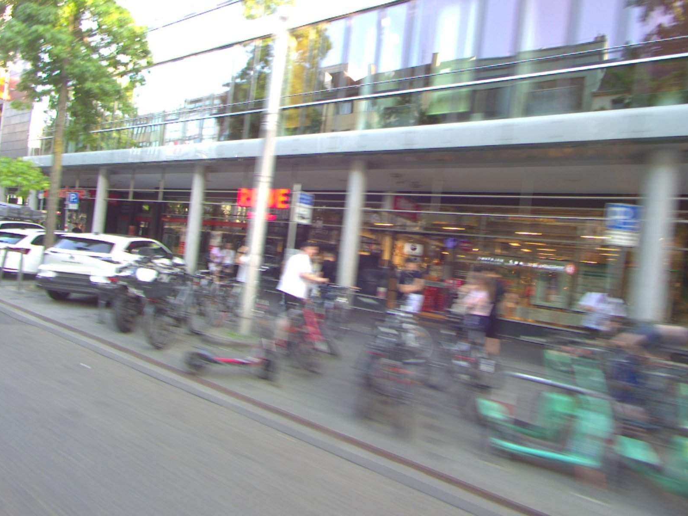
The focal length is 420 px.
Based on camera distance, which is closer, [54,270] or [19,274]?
[54,270]

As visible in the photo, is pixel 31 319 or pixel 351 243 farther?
pixel 351 243

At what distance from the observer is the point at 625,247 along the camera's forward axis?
270 inches

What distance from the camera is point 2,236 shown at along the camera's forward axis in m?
12.5

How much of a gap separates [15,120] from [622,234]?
27.7 meters

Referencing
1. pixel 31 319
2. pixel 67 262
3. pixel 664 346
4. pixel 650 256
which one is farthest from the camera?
pixel 67 262

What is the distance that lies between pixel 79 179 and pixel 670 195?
23.5 metres

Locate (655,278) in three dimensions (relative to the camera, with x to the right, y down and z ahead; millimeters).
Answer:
(5341, 343, 7017)

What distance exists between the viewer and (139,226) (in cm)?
2470

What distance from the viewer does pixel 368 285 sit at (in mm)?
13953

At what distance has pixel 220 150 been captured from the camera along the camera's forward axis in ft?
43.4

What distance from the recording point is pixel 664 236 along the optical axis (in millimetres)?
7032

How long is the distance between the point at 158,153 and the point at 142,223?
1111 centimetres

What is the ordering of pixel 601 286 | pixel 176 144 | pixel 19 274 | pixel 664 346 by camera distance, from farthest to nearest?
1. pixel 176 144
2. pixel 19 274
3. pixel 601 286
4. pixel 664 346

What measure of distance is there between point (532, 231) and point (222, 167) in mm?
10105

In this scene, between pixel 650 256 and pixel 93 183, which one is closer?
pixel 650 256

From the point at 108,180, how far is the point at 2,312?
11546 millimetres

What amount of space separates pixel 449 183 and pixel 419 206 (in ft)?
4.09

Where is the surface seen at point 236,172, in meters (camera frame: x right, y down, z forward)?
(-3.54, -2.71, 14.29)

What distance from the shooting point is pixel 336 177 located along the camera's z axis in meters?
12.6

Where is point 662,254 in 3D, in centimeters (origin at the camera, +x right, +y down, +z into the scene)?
(547, -6, 702)

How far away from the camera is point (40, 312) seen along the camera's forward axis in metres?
8.62

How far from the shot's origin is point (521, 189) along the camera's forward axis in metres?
10.9
